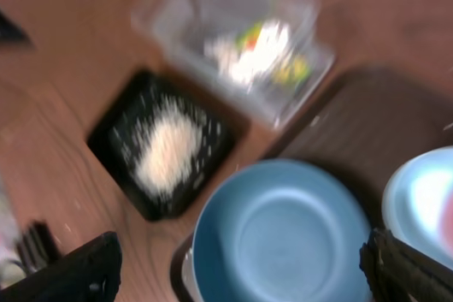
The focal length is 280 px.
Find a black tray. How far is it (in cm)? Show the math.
Location: (115, 149)
Opposite edges: (123, 191), (192, 99)
Size in pixels = √((192 - 123)² + (191 - 99)²) = 115 px
Actual size ≈ 20.1 cm
Depth = focal length · actual size / size in pixels = 280 · 20.1 / 115 = 48.9 cm
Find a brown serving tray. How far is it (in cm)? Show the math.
Location: (379, 120)
Opposite edges: (359, 201), (429, 89)
Size in pixels = √((429 - 359)² + (201 - 89)²) = 132 px
Actual size ≈ 16.3 cm
Depth = focal length · actual size / size in pixels = 280 · 16.3 / 132 = 34.6 cm
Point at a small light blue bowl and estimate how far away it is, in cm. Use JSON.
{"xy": [431, 176], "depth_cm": 29.1}
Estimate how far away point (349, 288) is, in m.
0.300
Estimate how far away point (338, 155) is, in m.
0.357
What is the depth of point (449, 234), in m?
0.229
